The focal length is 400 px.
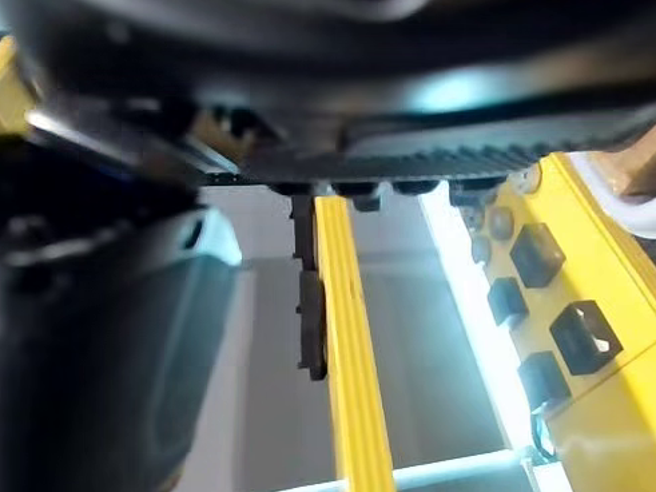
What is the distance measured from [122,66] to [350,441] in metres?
0.487

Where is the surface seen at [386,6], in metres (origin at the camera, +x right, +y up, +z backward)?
(0.006, 0.024, -0.041)

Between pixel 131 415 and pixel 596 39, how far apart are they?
66 mm

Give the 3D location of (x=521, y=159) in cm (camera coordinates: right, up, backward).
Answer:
(3.7, 1.7, -7.7)

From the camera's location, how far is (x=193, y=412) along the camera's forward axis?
77 mm

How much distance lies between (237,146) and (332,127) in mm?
16

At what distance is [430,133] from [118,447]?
60 mm

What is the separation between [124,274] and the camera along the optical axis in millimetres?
45

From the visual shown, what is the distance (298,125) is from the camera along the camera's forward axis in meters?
0.062

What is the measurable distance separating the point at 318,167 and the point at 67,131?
4.2 cm

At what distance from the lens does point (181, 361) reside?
0.200ft

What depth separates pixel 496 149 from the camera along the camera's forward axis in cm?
6.7

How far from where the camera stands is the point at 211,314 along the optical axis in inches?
2.75

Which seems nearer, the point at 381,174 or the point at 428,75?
the point at 428,75

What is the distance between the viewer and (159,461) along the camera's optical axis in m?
0.060

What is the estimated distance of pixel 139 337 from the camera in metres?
0.049

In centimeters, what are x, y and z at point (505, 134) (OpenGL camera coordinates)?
(2.7, 1.7, -6.1)

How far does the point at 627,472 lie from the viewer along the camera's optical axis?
2.353ft

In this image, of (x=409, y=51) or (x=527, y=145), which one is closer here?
(x=409, y=51)

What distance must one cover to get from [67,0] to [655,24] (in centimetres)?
5.6
